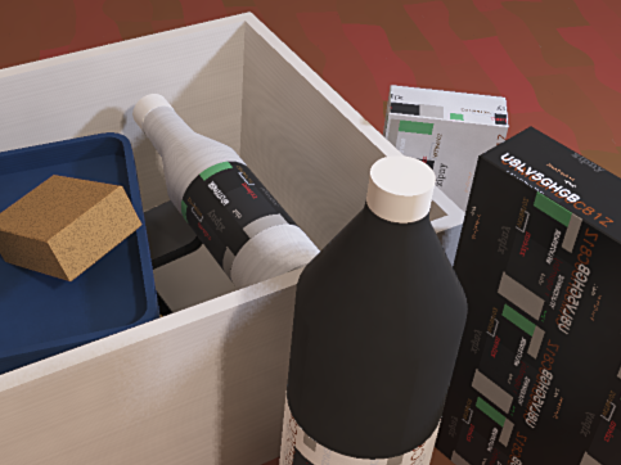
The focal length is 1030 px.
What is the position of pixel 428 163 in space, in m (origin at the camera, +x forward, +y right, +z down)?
(0.768, 0.088, -0.051)

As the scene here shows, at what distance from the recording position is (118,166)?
0.784 m

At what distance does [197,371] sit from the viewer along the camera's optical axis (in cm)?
62.0

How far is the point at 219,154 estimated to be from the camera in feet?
2.431

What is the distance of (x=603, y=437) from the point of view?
61.2 centimetres

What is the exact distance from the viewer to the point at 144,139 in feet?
2.858

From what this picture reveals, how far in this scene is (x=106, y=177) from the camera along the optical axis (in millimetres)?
774

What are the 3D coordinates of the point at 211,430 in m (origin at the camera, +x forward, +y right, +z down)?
(0.666, -0.064, 0.129)

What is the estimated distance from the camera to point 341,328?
0.495 meters

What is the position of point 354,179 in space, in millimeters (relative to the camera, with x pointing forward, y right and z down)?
(775, 33, -40)

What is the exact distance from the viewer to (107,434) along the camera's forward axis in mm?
610

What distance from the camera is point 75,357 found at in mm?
562
